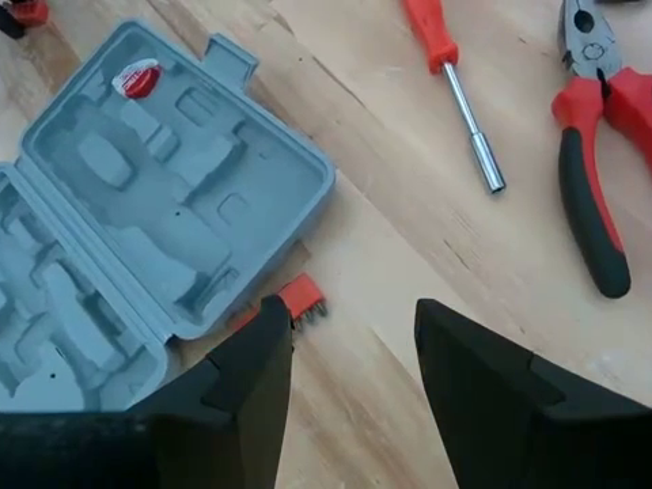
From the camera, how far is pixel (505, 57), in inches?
around 9.9 in
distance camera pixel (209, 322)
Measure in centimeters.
around 22.7 cm
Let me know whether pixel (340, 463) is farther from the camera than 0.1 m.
yep
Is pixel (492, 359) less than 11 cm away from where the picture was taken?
yep
